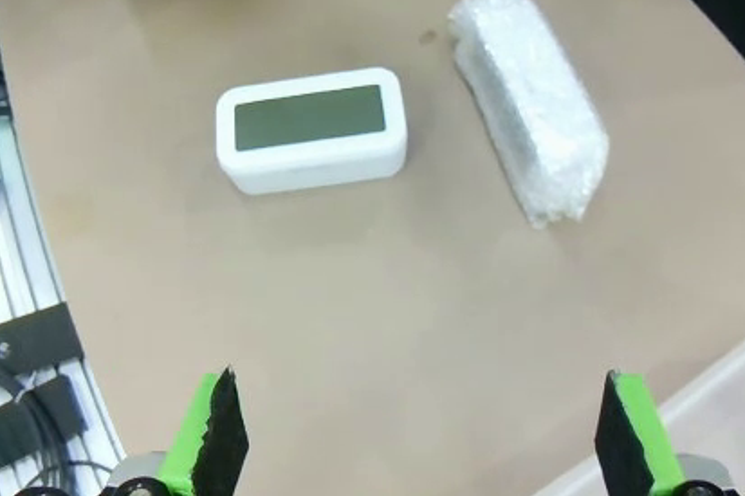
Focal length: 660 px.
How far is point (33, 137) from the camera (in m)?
0.500
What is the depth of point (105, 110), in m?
0.498
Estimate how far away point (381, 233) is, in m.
0.425
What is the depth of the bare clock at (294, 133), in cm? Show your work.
Physical span ~ 12.4 cm
Edges: (217, 145), (405, 118)
Span in the image = sqrt((405 - 217)**2 + (145 - 118)**2) = 190 px
Depth = focal length * physical span / span in the image = 660 * 12.4 / 190 = 43.1 cm
